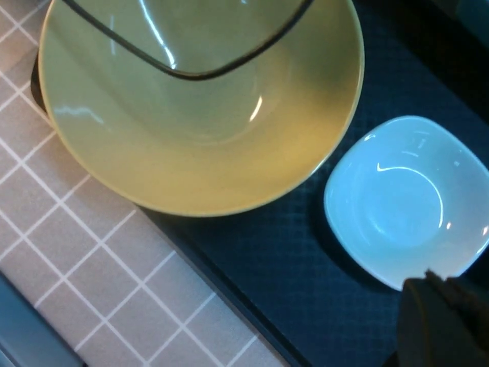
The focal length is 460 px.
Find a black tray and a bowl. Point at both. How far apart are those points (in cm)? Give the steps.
Black tray: pixel (268, 254), depth ≈ 38.5 cm
Bowl: pixel (412, 195), depth ≈ 39.3 cm
Difference in the image plane ≈ 13.2 cm
Depth difference = 39.3 - 38.5 = 0.8 cm
Distance = √(difference in the image plane² + depth difference²) = √(13.2² + 0.8²) = 13.2 cm
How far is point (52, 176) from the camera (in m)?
0.39
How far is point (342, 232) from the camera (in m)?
0.37
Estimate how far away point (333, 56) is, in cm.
34.4
